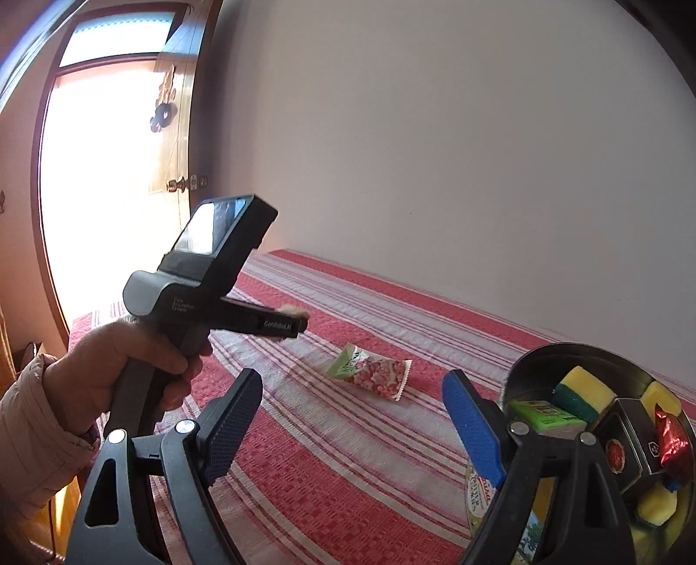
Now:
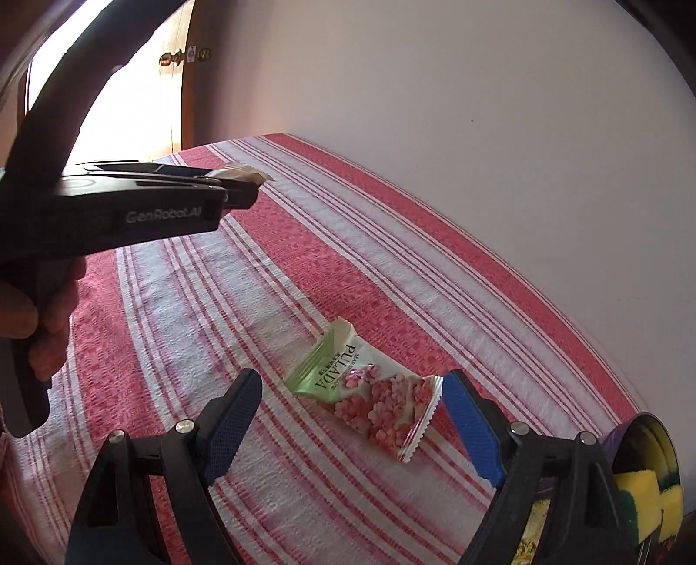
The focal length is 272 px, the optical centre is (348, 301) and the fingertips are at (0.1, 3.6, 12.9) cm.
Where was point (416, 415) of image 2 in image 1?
[398, 379]
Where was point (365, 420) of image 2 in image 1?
[370, 381]
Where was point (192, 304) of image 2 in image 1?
[264, 353]
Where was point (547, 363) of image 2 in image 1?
[493, 350]
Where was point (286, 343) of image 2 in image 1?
[322, 362]
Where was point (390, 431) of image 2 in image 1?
[385, 386]
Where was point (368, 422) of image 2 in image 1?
[372, 382]
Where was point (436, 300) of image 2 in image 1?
[405, 333]
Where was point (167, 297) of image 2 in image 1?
[246, 351]
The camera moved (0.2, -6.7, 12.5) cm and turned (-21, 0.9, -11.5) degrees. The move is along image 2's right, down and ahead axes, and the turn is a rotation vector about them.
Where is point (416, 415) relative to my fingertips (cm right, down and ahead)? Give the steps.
In image 1: (398, 379)
Lens distortion: small
With the camera's turn undone = (398, 379) rotated by (21, -0.9, 11.5) degrees = (386, 285)
Parallax in y = 285 - 415 = -130 px
Pixels from centre = 285 - 301 = -16 px
Depth = (focal length × move down - pixels from centre × move ahead) / parallax = (272 × (-6.7) - (-16) × 12.5) / (-130) = (-1822.4 - (-200)) / (-130) = -1622.4 / (-130) = 12.5 cm
Right of the camera ≈ 3.4 cm
Down from the camera ≈ 5.7 cm
From the fingertips = (right, down, depth) - fingertips = (3.4, 5.7, 12.5) - (0.1, 3.6, 12.9) = (3.3, 2.1, -0.4) cm
If I closed now, would that point be between the fingertips? no
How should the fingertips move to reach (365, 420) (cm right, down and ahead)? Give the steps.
In image 1: (370, 381)
Lens distortion: small
With the camera's turn undone = (370, 381) rotated by (21, -0.9, 11.5) degrees = (359, 282)
Parallax in y = 282 - 420 = -138 px
Pixels from centre = 282 - 301 = -19 px
Depth = (focal length × move down - pixels from centre × move ahead) / parallax = (272 × (-6.7) - (-19) × 12.5) / (-138) = (-1822.4 - (-237.5)) / (-138) = -1584.9 / (-138) = 11.5 cm
Right of the camera ≈ 0.8 cm
Down from the camera ≈ 5.3 cm
From the fingertips = (right, down, depth) - fingertips = (0.8, 5.3, 11.5) - (0.1, 3.6, 12.9) = (0.7, 1.7, -1.4) cm
If I closed now, would that point be between the fingertips? maybe
